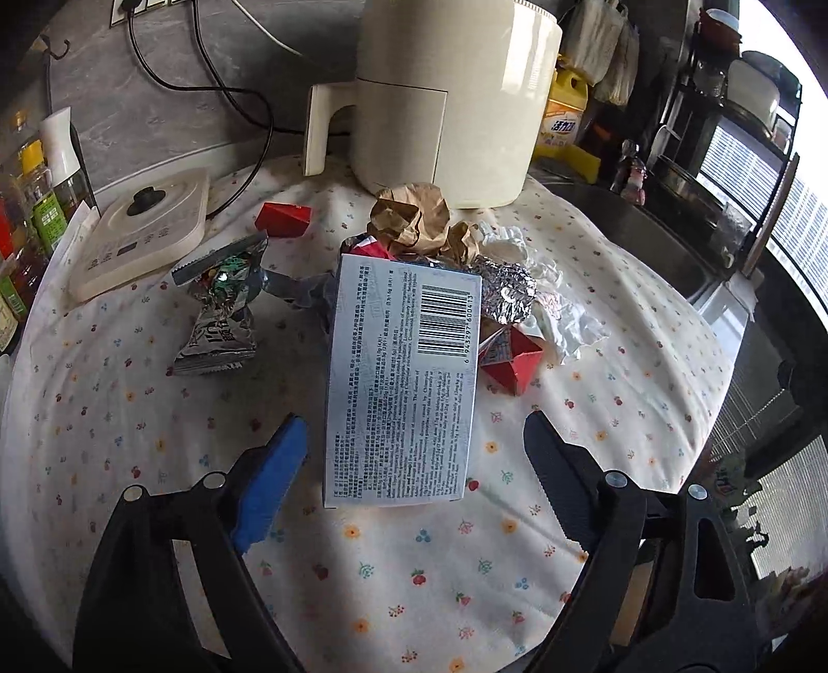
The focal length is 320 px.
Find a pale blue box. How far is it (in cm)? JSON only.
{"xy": [400, 383], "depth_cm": 12.6}
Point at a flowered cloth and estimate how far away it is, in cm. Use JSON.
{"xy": [393, 580], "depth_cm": 11.2}
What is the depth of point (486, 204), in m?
0.333
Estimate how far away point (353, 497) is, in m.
0.118
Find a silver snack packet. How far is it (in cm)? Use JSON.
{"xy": [222, 305], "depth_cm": 16.7}
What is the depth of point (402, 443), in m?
0.125
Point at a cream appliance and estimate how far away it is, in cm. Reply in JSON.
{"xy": [439, 99], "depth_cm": 22.6}
